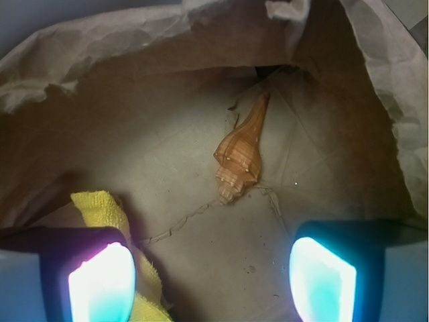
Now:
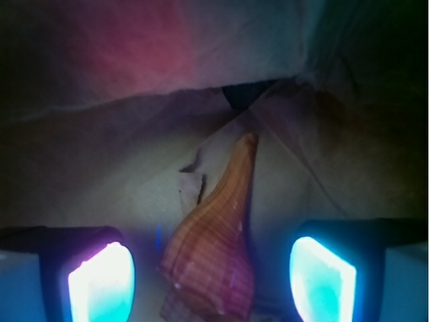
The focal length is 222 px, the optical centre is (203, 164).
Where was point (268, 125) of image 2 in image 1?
[277, 88]
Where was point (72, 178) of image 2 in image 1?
[163, 109]
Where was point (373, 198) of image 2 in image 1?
[330, 134]
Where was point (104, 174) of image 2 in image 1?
[181, 108]
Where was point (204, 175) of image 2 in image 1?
[238, 113]
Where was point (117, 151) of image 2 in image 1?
[189, 96]
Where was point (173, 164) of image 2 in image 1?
[220, 106]
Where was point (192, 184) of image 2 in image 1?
[232, 117]
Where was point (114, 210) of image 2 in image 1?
[186, 130]
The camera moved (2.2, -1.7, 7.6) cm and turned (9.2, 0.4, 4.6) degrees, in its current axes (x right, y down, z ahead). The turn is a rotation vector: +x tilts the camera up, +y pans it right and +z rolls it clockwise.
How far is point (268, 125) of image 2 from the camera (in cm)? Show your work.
Match in image 1: (277, 88)
Lens distortion: small
With the camera's turn undone = (277, 88) rotated by (-9.2, -0.4, -4.6) degrees = (268, 121)
Disparity in y = 121 - 125 = -4 px, too small to triangulate
Depth ≈ 9.3 cm
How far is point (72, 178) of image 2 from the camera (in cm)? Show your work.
Match in image 1: (163, 109)
Lens distortion: too large to triangulate
Depth ≈ 9.0 cm
